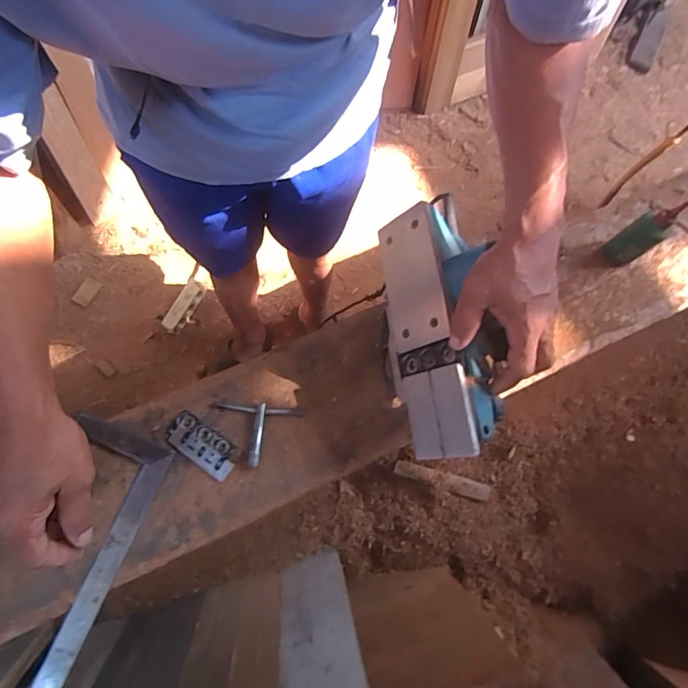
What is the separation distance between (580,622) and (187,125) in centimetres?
103.0

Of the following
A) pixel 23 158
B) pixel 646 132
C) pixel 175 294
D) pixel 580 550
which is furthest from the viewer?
pixel 646 132

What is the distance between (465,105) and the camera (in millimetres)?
1639

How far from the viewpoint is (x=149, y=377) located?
3.775 feet

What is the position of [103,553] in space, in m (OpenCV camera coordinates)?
(-0.269, 0.234, 0.456)

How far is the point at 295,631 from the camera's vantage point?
2.313 ft

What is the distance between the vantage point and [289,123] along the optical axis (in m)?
0.49

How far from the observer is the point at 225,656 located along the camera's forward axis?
0.68m

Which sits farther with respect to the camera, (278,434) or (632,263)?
(632,263)

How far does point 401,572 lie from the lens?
914mm

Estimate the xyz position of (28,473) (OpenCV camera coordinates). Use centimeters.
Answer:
(-24.8, 10.2, 31.6)

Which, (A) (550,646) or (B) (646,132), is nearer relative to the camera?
(A) (550,646)

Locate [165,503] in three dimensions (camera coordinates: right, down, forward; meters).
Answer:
(-0.208, 0.184, 0.483)

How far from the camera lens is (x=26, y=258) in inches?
13.41

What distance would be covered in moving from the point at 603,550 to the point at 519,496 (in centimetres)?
15.4

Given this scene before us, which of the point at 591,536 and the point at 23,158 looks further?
the point at 591,536

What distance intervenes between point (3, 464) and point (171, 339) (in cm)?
90.3

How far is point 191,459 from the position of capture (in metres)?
0.50

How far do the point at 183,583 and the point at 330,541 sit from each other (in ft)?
1.04

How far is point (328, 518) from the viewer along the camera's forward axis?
2.992 feet

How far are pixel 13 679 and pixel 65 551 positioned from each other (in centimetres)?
64.1

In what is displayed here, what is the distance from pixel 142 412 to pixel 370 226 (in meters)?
1.10

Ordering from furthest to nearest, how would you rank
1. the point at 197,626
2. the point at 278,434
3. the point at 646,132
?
the point at 646,132
the point at 197,626
the point at 278,434
